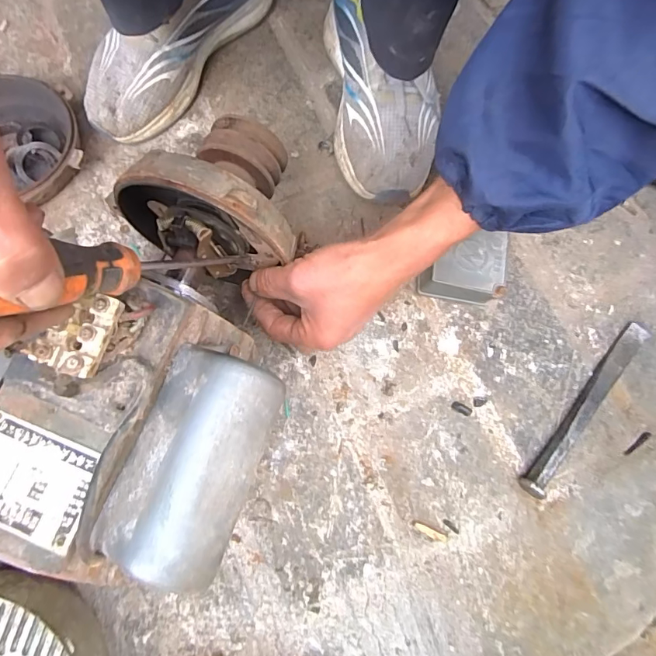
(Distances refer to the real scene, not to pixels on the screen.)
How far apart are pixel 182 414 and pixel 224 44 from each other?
1.531ft

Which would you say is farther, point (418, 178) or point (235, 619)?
point (418, 178)

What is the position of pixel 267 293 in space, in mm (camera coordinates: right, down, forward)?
(-49, -28, 343)

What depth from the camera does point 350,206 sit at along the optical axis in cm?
47.0

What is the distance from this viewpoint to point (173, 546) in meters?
0.202

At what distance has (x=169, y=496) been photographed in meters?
0.208

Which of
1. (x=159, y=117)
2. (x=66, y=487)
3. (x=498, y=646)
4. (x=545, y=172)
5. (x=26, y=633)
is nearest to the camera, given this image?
(x=66, y=487)

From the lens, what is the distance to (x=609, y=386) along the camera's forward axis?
0.454m

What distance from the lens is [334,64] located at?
506mm

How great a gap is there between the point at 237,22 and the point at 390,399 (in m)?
0.447

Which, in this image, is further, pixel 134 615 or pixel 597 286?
pixel 597 286

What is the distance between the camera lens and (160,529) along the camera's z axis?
0.203 m

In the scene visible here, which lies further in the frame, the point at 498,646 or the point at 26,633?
the point at 498,646

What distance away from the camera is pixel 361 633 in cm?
38.0

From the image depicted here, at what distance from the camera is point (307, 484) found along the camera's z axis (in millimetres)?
399

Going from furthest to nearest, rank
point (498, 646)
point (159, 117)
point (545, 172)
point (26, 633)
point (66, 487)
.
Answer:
1. point (159, 117)
2. point (498, 646)
3. point (26, 633)
4. point (545, 172)
5. point (66, 487)

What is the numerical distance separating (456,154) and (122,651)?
0.441 metres

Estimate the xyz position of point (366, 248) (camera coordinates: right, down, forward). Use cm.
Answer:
(2.4, -5.4, 29.6)

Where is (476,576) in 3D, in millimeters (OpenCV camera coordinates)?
(126, 214, 404)

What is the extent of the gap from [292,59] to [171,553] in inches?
20.55

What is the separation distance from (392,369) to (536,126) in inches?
9.62

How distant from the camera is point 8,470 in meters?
0.219

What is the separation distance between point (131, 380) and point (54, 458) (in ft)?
0.180
